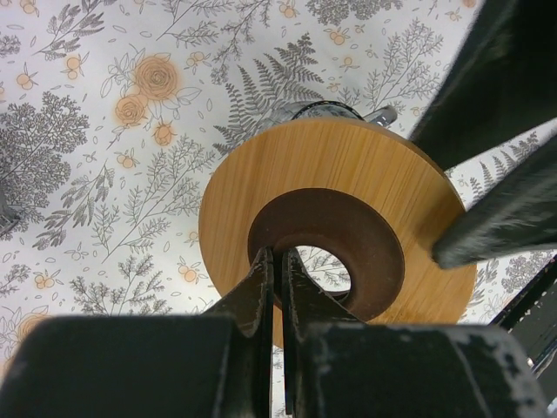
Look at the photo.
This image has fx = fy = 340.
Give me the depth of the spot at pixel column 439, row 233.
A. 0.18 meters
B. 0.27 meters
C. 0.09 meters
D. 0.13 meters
D. 0.13 meters
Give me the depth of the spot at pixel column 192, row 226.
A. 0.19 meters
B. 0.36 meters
B. 0.36 meters
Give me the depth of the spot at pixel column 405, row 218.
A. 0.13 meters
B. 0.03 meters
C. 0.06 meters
A. 0.13 meters
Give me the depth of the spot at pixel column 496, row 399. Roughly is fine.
0.03 meters
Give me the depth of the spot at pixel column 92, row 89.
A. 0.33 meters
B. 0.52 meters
A. 0.33 meters
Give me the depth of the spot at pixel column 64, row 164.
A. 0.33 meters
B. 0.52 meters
A. 0.33 meters
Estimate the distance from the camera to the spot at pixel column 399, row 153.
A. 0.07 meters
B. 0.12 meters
B. 0.12 meters
